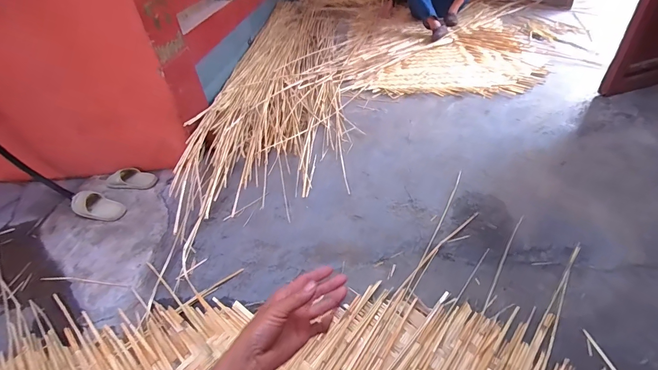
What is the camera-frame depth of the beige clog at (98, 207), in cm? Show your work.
Opposite edges: (71, 199), (125, 213)
True size across the line of sight ≈ 23.6 cm
Size in pixels = √((125 − 71)² + (213 − 199)²) = 56 px
Focal length ≈ 330 px
Depth = focal length × true size ÷ size in pixels = 330 × 23.6 ÷ 56 = 139.1 cm
